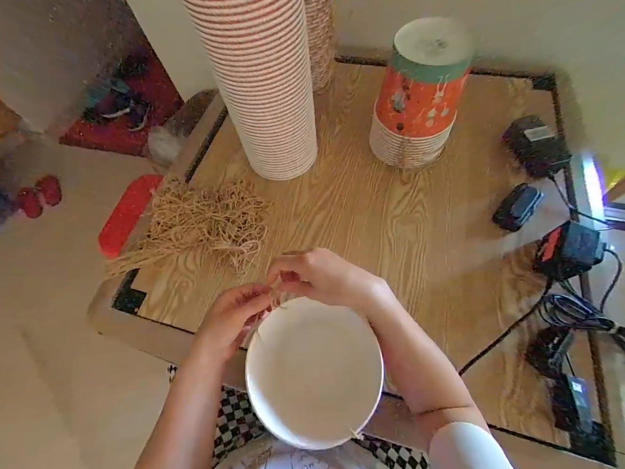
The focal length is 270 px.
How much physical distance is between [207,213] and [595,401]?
0.691m

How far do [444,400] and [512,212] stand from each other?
1.232 feet

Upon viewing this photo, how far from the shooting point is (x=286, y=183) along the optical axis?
59.4cm

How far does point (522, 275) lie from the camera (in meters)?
0.455

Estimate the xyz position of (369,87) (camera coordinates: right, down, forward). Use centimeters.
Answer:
(15.9, -40.6, 73.6)

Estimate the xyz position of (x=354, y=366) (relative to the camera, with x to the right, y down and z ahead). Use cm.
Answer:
(6.6, 20.7, 41.7)

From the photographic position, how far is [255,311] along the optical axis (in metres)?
0.341

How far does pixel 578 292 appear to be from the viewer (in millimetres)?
443

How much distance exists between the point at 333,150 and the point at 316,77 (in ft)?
0.729

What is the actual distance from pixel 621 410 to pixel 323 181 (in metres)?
0.598

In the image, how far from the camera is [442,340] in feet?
1.434

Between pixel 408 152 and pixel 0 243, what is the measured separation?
78.1 centimetres

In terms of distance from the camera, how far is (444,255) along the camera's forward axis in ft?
1.630

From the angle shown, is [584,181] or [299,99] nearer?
[299,99]

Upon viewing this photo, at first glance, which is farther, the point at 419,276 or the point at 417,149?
the point at 417,149

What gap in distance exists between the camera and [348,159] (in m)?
0.618

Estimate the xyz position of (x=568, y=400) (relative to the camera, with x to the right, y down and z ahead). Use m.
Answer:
(0.358, 0.232, 0.371)

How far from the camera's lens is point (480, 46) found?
0.811m

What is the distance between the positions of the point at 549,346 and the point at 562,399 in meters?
0.068

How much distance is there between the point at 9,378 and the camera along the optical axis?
1.659 feet

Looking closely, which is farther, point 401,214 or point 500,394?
point 401,214
